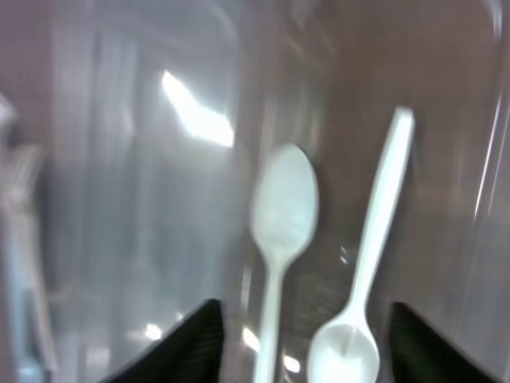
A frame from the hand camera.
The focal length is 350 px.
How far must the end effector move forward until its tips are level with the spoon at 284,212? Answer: About 9.7 cm along the axis.
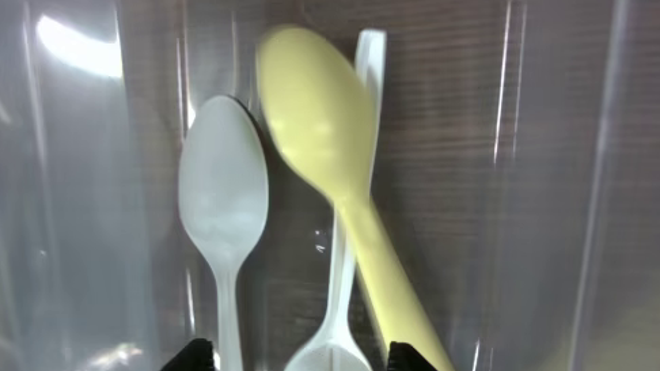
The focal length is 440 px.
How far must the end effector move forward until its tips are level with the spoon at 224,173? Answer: About 6.9 cm along the axis.
